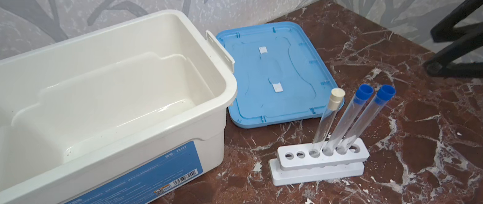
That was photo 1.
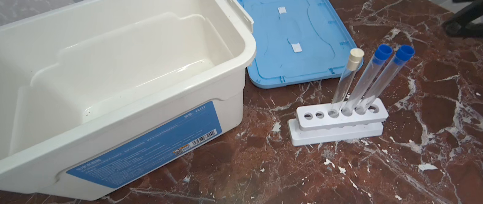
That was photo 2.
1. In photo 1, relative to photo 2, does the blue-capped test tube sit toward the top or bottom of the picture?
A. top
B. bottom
B
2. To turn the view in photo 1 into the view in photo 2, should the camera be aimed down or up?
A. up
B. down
B
